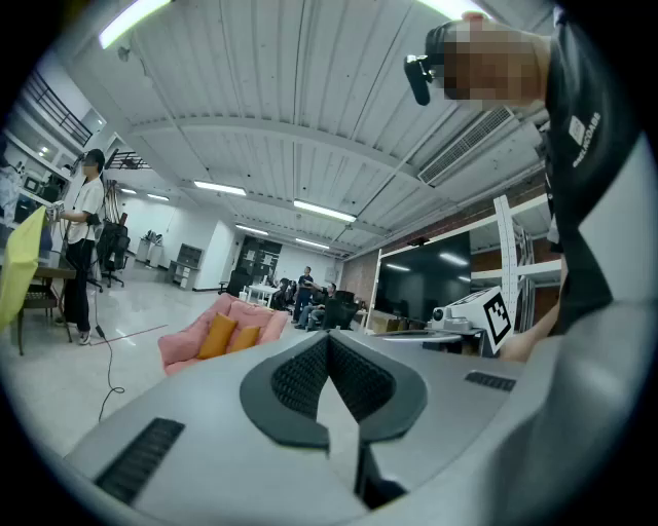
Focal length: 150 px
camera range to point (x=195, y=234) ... 389 centimetres
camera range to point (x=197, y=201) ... 396 centimetres
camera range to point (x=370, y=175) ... 220 centimetres
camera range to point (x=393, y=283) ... 188 centimetres
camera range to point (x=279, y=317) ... 111 centimetres
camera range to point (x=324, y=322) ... 212 centimetres
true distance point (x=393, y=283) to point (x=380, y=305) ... 35 centimetres
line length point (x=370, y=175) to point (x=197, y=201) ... 516 centimetres
